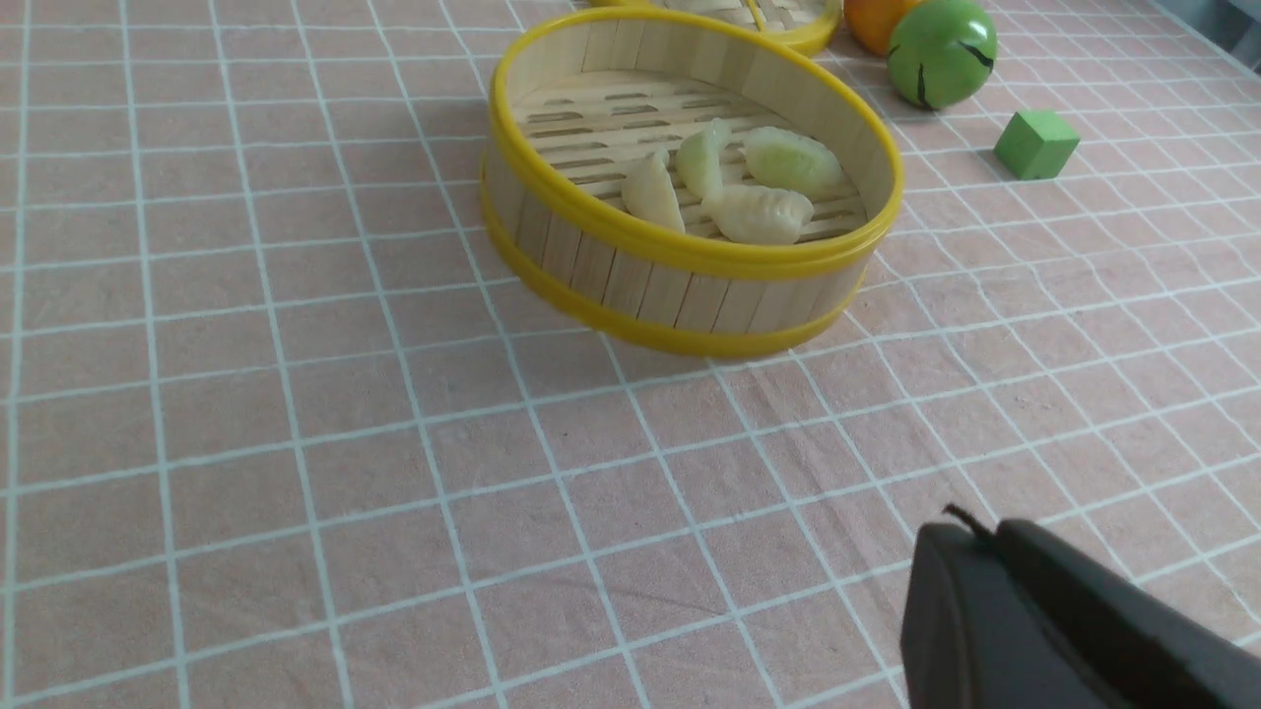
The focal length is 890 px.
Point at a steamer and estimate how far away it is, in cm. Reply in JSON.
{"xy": [690, 257], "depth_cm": 38.9}
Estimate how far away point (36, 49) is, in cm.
47.7
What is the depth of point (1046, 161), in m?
0.647
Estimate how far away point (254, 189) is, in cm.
44.7
